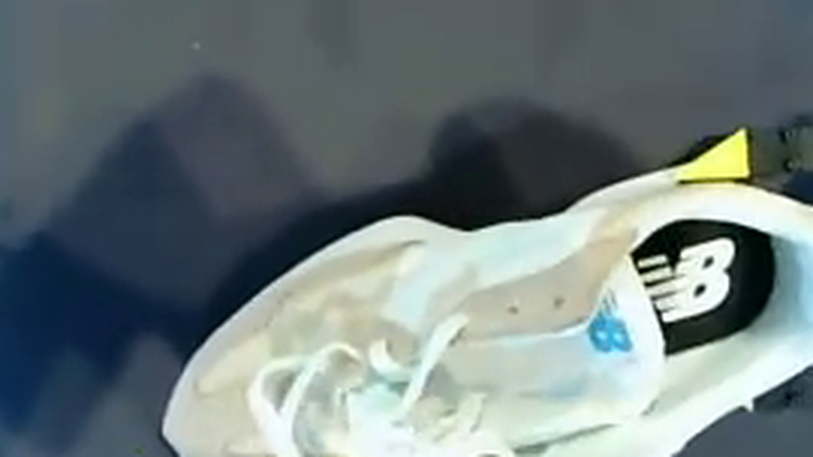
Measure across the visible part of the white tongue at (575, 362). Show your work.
Actual size ≈ 6.6 cm
Endpoints: (484, 404), (659, 324)
Size in pixels = √((659 - 484)² + (404 - 324)²) = 192 px
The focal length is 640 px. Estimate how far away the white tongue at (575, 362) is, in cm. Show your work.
Distance = focal length · actual size / size in pixels = 640 · 6.6 / 192 = 22.0 cm
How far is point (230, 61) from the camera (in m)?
0.285
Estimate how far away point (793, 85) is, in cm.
28.9
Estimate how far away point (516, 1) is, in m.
0.284
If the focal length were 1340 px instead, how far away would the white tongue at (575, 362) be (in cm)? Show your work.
Distance = focal length · actual size / size in pixels = 1340 · 6.6 / 192 = 46.1 cm
